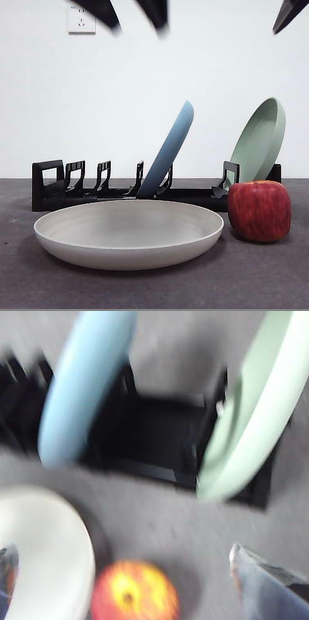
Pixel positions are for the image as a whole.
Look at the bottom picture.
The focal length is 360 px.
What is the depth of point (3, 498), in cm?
41.5
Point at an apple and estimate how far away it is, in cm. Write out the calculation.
Pixel: (133, 603)
Edges: (91, 601), (178, 604)
Span in pixels = sqrt((178 - 91)^2 + (604 - 601)^2) = 87 px
Real span: about 7.0 cm
Distance from the camera = focal length * real span / span in pixels = 360 * 7.0 / 87 = 29.0 cm
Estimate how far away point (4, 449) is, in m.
0.484
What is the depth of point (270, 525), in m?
0.342
